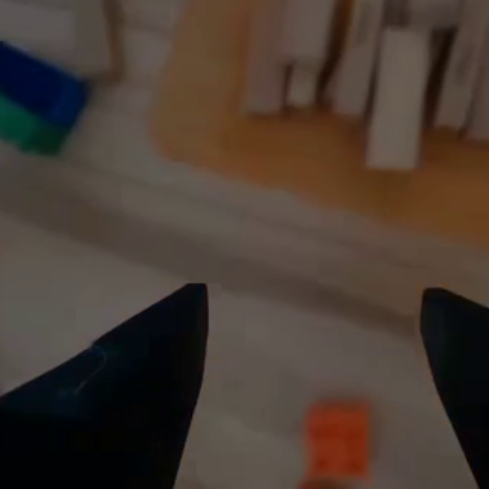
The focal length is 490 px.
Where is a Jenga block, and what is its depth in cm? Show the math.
Pixel: (395, 120)
Endpoints: (390, 169), (408, 31)
Span in pixels = sqrt((408 - 390)**2 + (169 - 31)**2) = 139 px
Actual span ~ 6.9 cm
Depth = focal length * actual span / span in pixels = 490 * 6.9 / 139 = 24.3 cm
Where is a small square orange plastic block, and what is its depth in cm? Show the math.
Pixel: (338, 421)
Endpoints: (308, 440), (368, 440)
Span in pixels = 368 - 308 = 60 px
Actual span ~ 3.2 cm
Depth = focal length * actual span / span in pixels = 490 * 3.2 / 60 = 26.1 cm
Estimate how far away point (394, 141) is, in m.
0.25
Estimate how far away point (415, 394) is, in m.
0.27
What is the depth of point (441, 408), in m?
0.27
